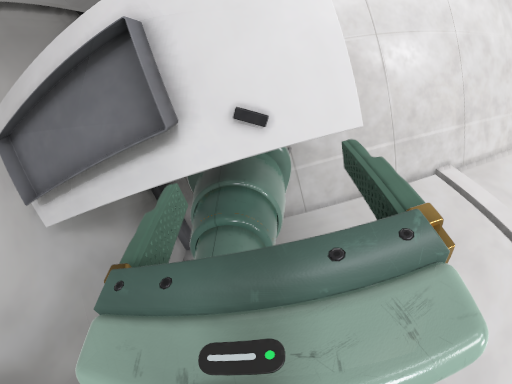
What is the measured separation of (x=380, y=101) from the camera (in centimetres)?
105.4

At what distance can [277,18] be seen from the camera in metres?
0.263

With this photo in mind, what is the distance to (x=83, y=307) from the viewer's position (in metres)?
0.577

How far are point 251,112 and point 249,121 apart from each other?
14mm

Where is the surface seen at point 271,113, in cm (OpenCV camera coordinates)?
(2.3, -11.5, 33.1)

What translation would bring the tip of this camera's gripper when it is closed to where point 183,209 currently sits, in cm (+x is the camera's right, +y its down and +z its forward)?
(-5.2, 2.3, 0.3)

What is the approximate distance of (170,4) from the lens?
0.819ft

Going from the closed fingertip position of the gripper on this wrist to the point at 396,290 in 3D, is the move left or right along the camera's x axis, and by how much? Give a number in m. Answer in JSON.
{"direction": "right", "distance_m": 0.029}

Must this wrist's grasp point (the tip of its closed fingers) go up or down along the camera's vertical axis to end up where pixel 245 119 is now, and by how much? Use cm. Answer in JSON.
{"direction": "up", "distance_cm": 9.3}

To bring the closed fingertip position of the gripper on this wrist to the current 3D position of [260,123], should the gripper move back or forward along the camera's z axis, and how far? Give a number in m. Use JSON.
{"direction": "forward", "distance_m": 0.178}

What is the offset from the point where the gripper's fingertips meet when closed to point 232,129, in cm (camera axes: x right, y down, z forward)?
(-3.8, -8.2, 19.1)

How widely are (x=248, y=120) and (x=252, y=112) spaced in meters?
0.013

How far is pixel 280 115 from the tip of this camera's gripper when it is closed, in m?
0.209

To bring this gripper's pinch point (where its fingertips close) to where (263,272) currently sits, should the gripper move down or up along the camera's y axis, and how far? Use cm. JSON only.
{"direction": "down", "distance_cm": 3.2}

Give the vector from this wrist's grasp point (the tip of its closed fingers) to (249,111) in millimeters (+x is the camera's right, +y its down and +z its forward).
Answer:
(-12, -103, 170)

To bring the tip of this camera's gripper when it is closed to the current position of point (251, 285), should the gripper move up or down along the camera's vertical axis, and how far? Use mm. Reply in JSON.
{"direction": "down", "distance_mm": 35}

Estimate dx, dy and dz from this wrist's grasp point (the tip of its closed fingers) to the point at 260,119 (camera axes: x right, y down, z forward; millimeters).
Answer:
(4, -93, 175)

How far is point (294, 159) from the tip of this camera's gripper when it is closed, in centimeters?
110.5

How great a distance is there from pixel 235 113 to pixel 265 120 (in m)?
0.044

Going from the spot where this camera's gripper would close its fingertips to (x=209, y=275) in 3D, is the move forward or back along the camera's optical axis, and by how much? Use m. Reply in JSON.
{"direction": "back", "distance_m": 0.089}
